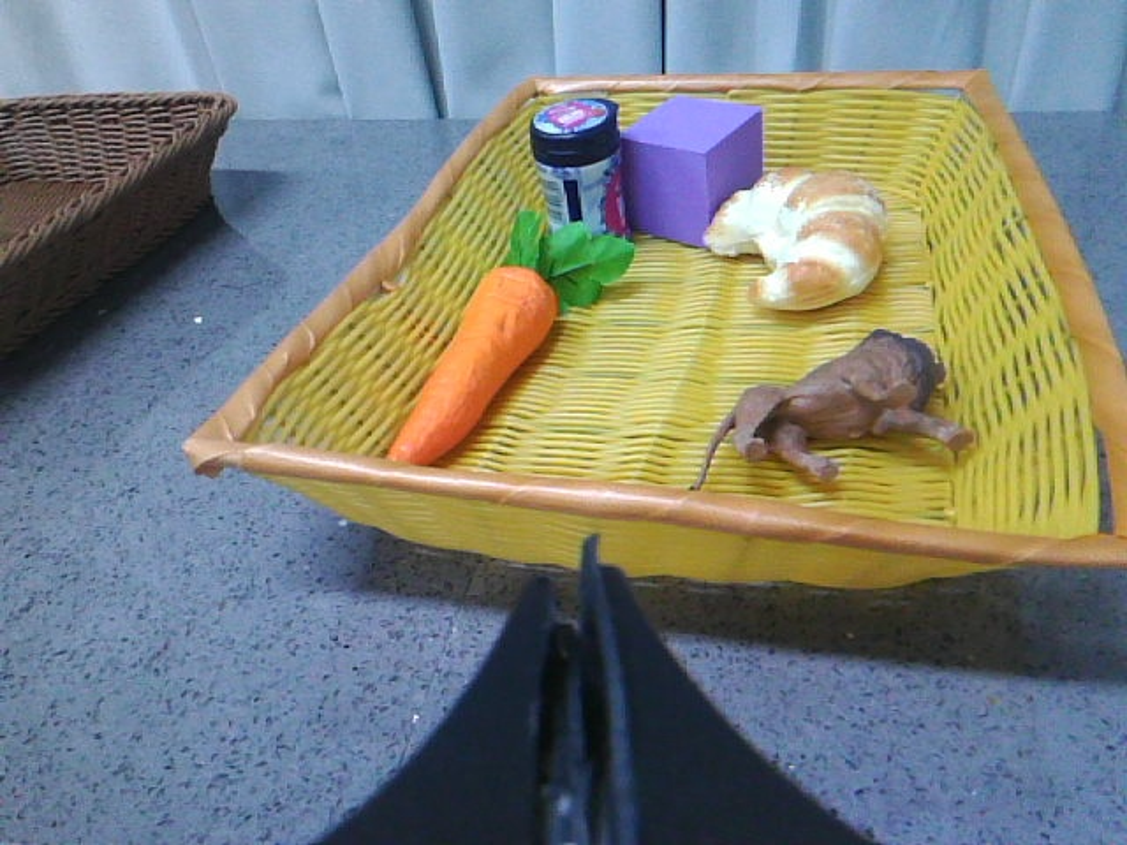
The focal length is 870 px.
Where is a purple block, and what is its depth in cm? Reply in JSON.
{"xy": [692, 166], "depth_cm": 46.5}
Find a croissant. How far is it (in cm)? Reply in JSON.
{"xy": [803, 238], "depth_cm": 42.7}
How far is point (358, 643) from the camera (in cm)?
30.5
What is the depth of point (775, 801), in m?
0.065
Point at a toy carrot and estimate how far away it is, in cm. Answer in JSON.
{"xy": [481, 352], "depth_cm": 38.0}
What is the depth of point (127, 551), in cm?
35.1
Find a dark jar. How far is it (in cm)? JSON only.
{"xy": [578, 159], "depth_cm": 45.1}
